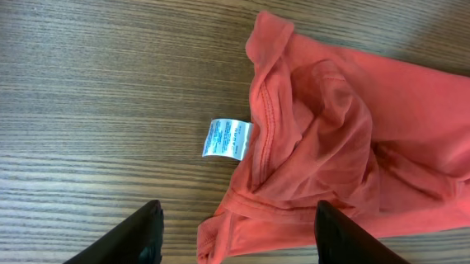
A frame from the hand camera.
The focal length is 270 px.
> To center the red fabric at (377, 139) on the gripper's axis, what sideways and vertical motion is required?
124 mm right, 51 mm down
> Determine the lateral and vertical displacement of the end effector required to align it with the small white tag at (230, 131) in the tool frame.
8 mm left, 33 mm down
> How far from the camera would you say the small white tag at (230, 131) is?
218 mm
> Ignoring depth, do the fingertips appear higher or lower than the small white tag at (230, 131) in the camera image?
lower
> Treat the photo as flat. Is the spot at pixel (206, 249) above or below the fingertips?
below
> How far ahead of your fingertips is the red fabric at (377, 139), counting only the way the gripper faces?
139 mm
